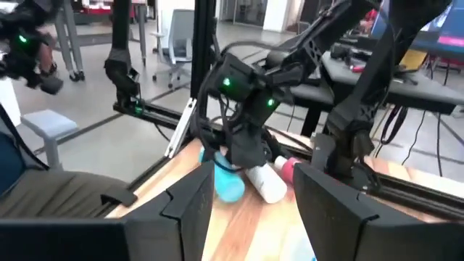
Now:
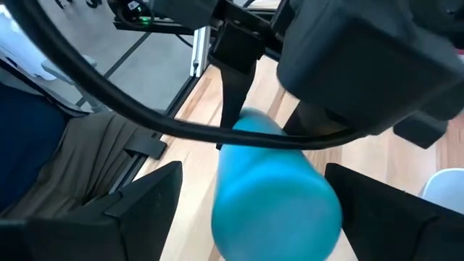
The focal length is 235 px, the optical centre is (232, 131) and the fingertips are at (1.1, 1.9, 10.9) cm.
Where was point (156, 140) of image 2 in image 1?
[130, 192]
